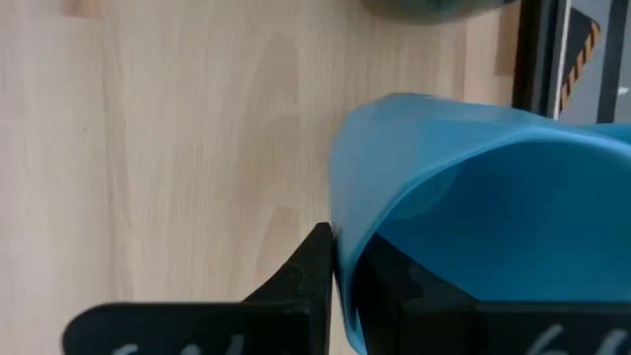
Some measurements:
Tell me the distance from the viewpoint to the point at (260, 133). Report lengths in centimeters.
About 18.3 centimeters from the camera.
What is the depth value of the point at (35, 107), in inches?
I'd say 8.1 inches.
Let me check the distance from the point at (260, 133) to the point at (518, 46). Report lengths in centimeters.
Best guess: 20.4 centimeters.
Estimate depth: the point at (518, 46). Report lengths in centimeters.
23.6 centimeters or so.
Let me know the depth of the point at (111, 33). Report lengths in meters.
Estimated at 0.169 meters.
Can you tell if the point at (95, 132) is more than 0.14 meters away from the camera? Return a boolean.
true
